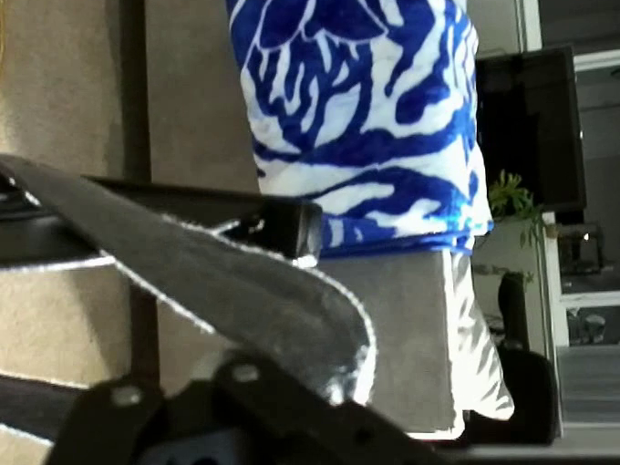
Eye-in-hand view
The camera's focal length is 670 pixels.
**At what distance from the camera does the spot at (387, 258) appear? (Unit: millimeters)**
1187

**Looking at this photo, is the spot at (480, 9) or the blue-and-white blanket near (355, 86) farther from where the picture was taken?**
spot at (480, 9)

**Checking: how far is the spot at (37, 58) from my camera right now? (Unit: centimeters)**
138.0

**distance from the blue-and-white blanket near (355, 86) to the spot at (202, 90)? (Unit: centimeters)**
42.3

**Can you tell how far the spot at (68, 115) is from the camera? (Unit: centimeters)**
143.8

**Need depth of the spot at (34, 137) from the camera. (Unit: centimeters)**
134.7

